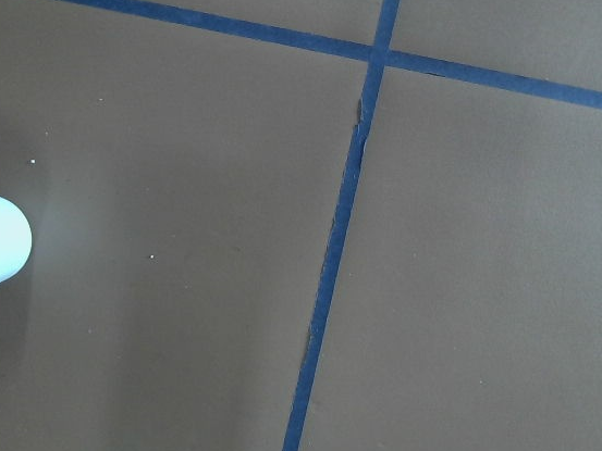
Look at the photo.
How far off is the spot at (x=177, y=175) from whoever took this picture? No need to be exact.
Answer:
Approx. 0.33 m.
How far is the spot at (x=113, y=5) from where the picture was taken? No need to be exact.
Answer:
Approx. 0.32 m.
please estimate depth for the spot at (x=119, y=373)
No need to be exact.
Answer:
Approx. 0.33 m.
